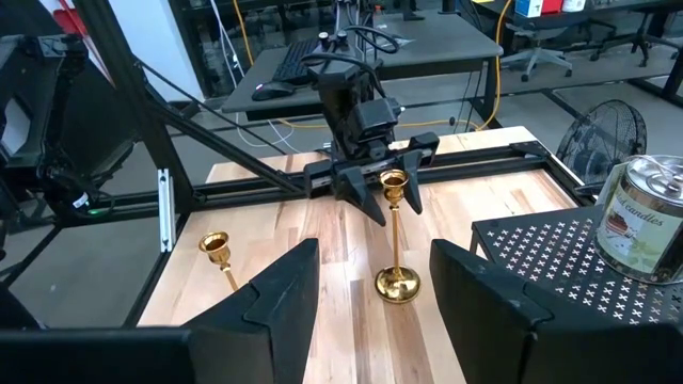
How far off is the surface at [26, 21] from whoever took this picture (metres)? 2.283 metres
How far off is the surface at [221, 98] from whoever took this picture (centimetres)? 349.3 centimetres
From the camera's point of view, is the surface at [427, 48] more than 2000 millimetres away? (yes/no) no
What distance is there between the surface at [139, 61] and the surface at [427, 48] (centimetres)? 72.6 centimetres
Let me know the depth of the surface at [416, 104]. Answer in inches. 118.9 inches
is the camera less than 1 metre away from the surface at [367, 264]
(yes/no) yes
